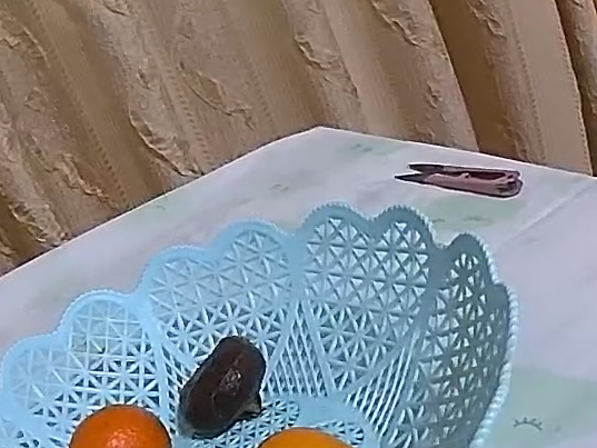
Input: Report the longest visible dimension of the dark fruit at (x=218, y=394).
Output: about 4.0 cm
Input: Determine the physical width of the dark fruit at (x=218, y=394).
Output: about 2.7 cm
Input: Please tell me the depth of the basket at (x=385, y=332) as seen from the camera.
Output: about 25.6 cm
